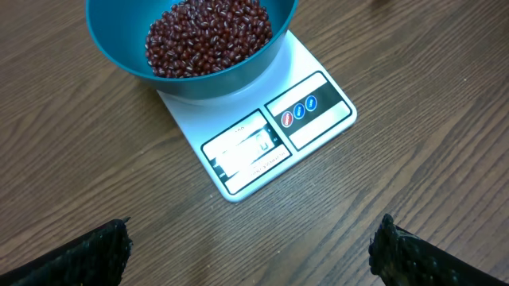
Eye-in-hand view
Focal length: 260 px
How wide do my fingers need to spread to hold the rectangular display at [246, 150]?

Around 68 millimetres across.

